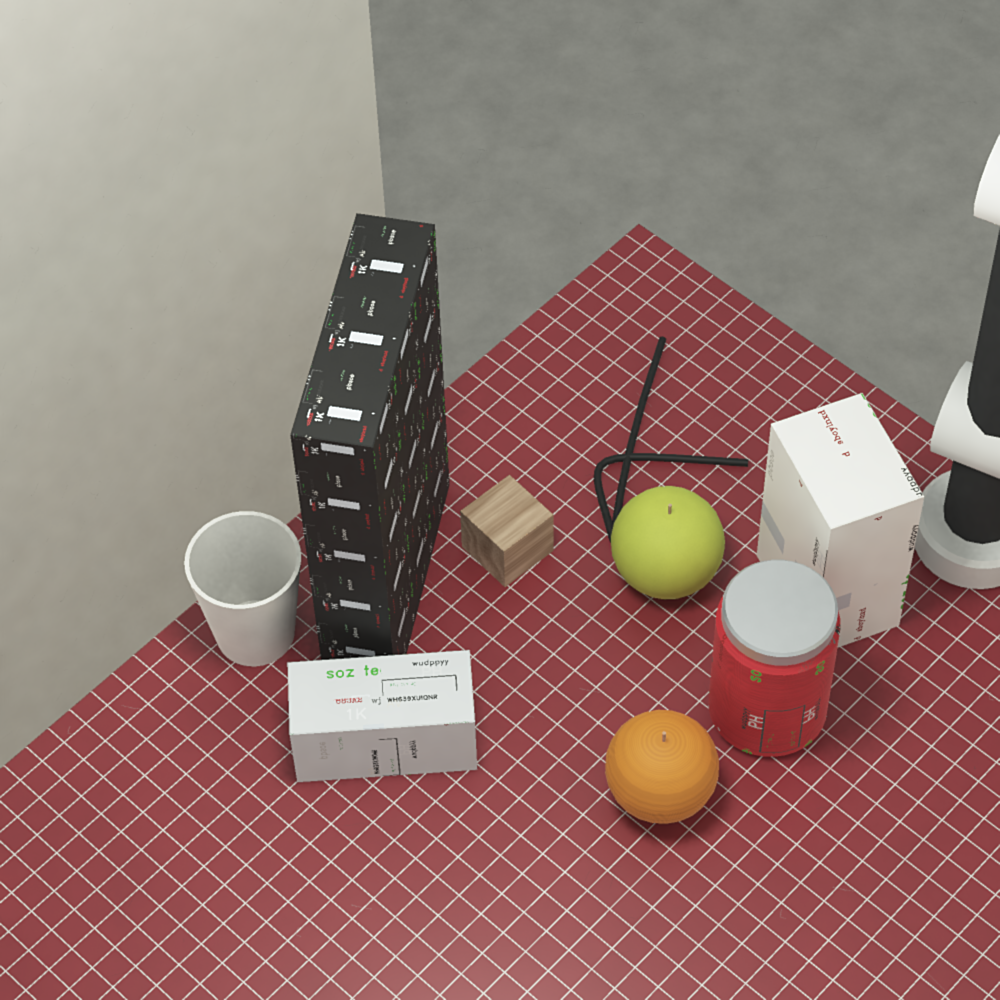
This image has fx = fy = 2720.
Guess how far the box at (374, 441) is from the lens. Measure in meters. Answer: 1.71
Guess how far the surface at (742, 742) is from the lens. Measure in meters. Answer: 1.91
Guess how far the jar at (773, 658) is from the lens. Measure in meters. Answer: 1.81
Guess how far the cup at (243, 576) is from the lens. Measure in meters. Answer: 1.98
